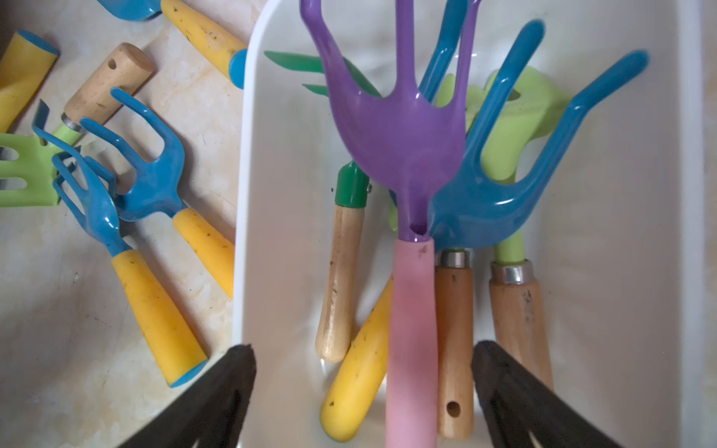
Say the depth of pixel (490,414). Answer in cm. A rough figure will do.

About 8 cm.

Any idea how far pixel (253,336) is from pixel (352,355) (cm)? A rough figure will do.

It's about 6 cm.

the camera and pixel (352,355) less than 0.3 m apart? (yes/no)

Yes

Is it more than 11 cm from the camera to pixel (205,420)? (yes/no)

No

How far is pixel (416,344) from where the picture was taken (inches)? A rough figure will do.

It's 4 in away.

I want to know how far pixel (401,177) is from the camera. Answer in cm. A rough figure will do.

I'd say 10 cm.

